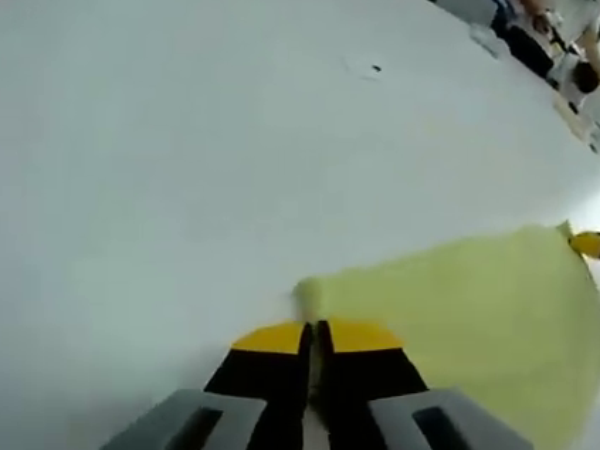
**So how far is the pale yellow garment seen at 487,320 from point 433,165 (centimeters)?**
Best guess: 13.5 centimeters.

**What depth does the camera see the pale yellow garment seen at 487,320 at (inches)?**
Its depth is about 6.5 inches.

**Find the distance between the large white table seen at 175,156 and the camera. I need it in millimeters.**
Somewhere near 154 millimeters.

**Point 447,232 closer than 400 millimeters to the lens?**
Yep

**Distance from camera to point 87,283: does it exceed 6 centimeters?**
Yep

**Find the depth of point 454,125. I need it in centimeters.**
About 28.6 centimeters from the camera.

